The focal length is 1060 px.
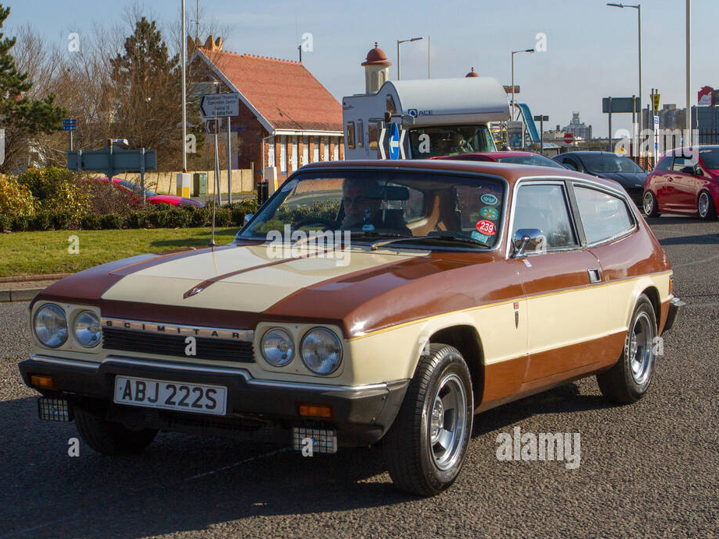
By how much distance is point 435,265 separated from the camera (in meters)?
5.57

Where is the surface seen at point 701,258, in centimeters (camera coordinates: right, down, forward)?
(550, -17, 1738)

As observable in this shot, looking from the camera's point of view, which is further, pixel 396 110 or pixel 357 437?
pixel 396 110

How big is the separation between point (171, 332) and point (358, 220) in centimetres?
173

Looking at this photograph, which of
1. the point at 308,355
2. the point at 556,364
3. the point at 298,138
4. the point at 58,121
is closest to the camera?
the point at 308,355

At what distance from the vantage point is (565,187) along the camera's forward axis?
699 centimetres

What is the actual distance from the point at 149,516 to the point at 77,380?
78 cm

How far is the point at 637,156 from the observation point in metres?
45.8

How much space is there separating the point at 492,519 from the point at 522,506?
274mm

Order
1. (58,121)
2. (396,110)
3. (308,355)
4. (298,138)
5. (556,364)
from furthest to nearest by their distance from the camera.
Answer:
1. (298,138)
2. (58,121)
3. (396,110)
4. (556,364)
5. (308,355)

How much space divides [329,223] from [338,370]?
6.11 feet

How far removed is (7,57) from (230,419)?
4504cm

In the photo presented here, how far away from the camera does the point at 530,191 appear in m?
6.55

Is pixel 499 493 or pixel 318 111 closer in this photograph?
pixel 499 493

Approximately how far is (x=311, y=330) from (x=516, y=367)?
157cm

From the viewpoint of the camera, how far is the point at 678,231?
2264 centimetres

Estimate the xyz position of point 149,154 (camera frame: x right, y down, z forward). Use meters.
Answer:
(-4.83, -2.65, 24.31)

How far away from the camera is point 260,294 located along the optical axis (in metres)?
4.99

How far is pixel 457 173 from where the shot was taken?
251 inches

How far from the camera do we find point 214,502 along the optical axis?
16.8 ft

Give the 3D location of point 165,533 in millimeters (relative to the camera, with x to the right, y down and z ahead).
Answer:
(-855, 1167, 4634)

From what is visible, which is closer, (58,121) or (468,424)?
(468,424)

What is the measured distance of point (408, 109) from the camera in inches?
923
